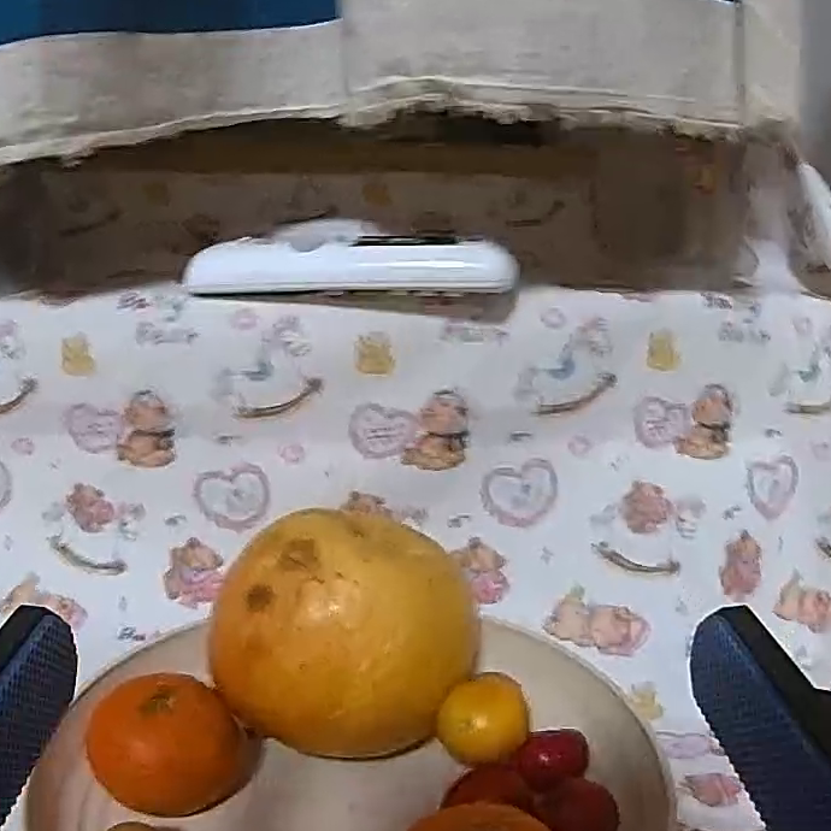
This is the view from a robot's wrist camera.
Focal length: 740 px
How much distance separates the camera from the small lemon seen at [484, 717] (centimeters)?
20.4
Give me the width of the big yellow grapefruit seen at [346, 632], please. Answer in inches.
3.1
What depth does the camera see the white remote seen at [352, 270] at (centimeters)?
29.9
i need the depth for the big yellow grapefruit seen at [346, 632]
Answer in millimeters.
206
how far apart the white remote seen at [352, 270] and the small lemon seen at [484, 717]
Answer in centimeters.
18.0
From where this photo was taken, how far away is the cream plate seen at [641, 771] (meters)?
0.199
